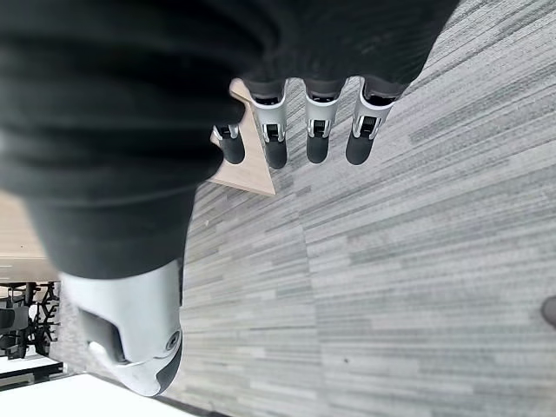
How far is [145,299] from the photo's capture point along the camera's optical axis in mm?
66

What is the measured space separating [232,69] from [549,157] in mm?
628

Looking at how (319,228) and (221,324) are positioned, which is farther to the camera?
(221,324)

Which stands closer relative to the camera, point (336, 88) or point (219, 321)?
point (336, 88)

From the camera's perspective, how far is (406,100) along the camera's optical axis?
64.1cm

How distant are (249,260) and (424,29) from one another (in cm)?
99.3

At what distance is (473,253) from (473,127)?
9.72 inches

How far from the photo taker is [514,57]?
49.1cm

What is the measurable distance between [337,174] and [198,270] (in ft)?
2.825

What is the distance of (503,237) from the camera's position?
49.4 cm

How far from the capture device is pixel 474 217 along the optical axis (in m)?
0.527

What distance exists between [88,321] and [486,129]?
0.680 meters

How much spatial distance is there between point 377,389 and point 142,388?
2.361 feet

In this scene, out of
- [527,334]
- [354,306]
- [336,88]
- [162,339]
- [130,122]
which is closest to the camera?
[130,122]

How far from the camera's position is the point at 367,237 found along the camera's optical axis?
2.263 ft

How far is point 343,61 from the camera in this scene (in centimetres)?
7.5

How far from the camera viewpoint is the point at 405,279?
0.618m

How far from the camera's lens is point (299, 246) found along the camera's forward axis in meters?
0.857

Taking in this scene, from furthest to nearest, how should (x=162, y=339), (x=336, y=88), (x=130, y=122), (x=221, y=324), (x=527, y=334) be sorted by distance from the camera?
(x=221, y=324)
(x=527, y=334)
(x=336, y=88)
(x=162, y=339)
(x=130, y=122)

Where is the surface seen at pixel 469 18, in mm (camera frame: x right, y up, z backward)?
(425, 423, -558)

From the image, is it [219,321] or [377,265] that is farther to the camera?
[219,321]

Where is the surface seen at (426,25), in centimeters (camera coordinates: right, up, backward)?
(4.0, 4.9, -6.7)

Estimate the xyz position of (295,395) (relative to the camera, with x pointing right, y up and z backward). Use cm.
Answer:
(9.2, -52.8, -83.1)
